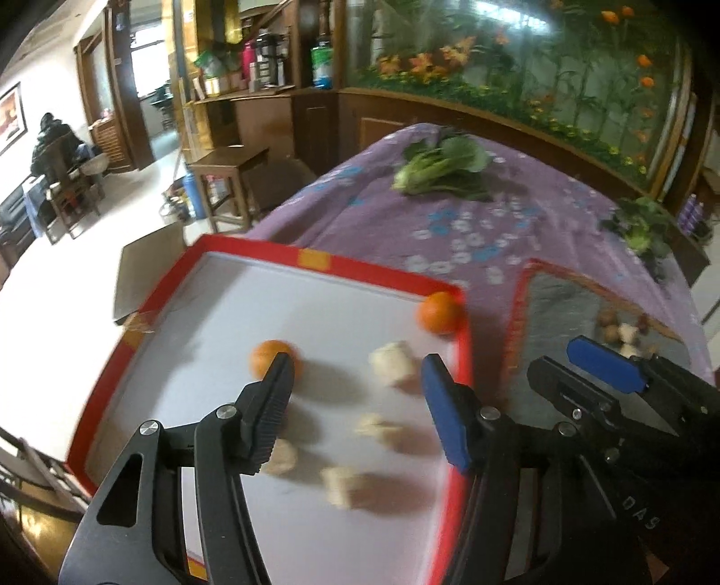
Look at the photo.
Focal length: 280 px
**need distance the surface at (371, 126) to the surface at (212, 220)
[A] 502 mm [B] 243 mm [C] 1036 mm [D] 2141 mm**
C

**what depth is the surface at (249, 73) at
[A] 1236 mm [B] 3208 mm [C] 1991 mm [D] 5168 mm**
A

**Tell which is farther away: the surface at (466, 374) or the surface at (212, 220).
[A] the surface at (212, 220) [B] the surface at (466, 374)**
A

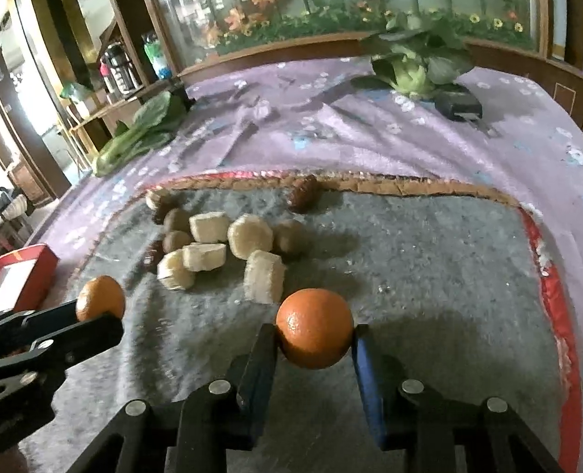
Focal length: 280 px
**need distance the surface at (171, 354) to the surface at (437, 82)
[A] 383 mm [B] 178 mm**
A

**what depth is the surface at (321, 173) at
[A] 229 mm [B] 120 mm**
A

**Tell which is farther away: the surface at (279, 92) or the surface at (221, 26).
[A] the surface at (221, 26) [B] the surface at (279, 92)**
A

